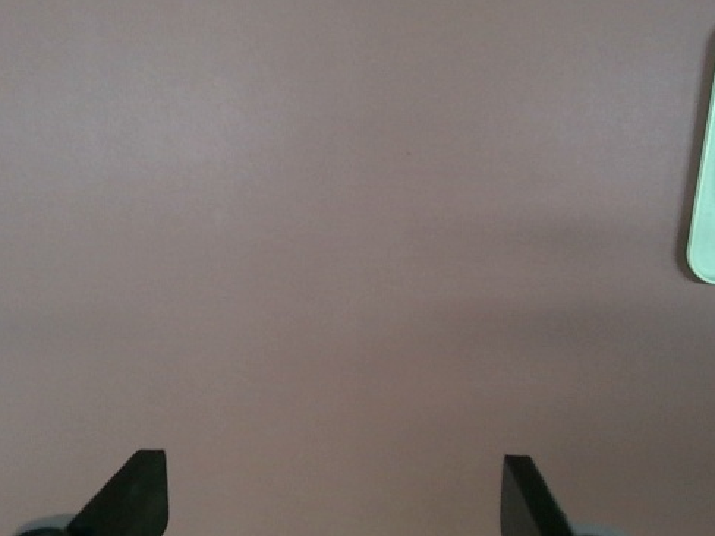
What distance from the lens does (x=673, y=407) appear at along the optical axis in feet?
1.97

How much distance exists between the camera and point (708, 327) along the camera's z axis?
0.59m

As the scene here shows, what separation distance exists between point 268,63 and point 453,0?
0.611ft

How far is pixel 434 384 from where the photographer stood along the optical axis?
0.60m

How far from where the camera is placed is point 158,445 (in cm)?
60.8

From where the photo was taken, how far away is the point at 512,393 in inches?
23.52

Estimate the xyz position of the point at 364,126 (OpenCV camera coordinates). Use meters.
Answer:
(0.007, -0.138, 0.557)

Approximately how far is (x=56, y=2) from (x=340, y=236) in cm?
34.7

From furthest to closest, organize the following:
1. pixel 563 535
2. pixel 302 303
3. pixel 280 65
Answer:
pixel 302 303
pixel 280 65
pixel 563 535

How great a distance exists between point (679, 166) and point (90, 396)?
0.65m

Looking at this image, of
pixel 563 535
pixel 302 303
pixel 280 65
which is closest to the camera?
pixel 563 535

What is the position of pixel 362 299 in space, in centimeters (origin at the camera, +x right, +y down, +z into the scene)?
(0.5, 3.2, 58.3)

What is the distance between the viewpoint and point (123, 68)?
0.55 meters

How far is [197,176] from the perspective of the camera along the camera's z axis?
56.4 centimetres

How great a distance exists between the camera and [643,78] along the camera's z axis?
0.55 meters

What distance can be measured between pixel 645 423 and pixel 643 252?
18.8cm

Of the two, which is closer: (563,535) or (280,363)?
(563,535)

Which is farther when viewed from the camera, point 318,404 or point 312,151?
point 318,404

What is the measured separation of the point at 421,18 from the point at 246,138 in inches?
8.00

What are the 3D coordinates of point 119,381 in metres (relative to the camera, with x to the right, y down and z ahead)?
(-0.249, 0.119, 0.597)

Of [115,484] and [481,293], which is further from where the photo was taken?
[481,293]

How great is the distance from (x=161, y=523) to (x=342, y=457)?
48.0 cm

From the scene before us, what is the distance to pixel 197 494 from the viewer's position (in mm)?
616
